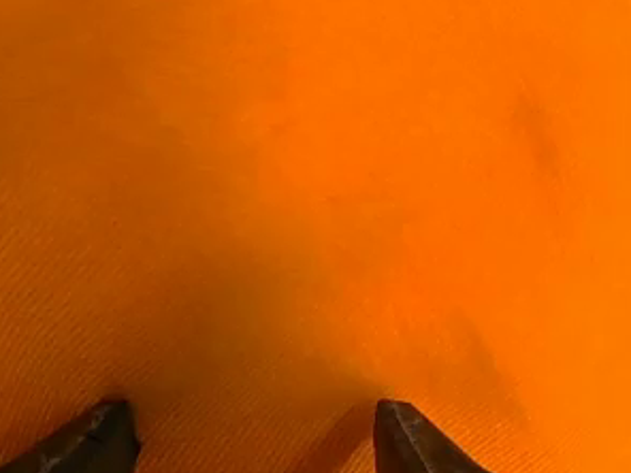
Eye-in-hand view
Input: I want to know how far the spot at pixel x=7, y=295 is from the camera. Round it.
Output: It's 0.13 meters away.
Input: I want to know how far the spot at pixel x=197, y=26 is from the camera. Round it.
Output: It's 0.13 meters away.
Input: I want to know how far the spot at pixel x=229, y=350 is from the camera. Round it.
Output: It's 0.14 meters away.
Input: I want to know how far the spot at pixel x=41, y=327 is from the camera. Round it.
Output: It's 0.13 meters away.
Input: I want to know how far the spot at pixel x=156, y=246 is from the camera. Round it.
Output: It's 0.14 meters away.
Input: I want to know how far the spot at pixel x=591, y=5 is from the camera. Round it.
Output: It's 0.15 meters away.
